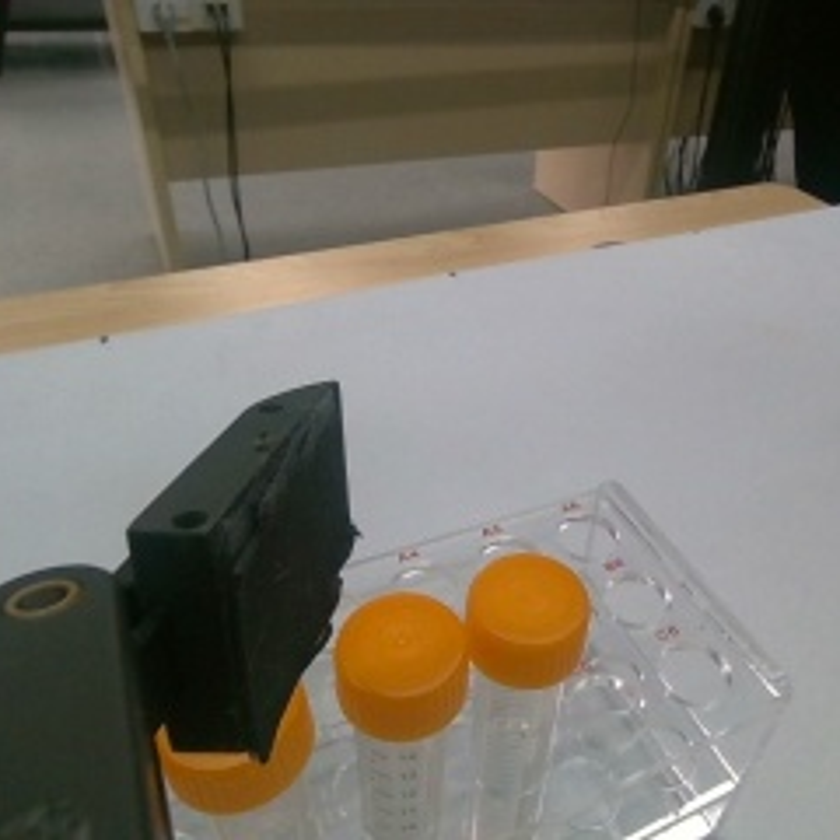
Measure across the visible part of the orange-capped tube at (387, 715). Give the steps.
Real size: about 1.6 cm
Opposite edges: (348, 715), (456, 715)
Apparent size = 456 - 348 = 108 px
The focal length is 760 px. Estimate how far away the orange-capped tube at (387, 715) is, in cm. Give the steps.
Depth = focal length * real size / apparent size = 760 * 1.6 / 108 = 11.3 cm
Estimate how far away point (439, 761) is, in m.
0.13
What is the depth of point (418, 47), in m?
1.50
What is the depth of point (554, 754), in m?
0.16
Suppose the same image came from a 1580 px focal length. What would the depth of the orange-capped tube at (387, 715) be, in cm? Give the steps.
Depth = focal length * real size / apparent size = 1580 * 1.6 / 108 = 23.4 cm
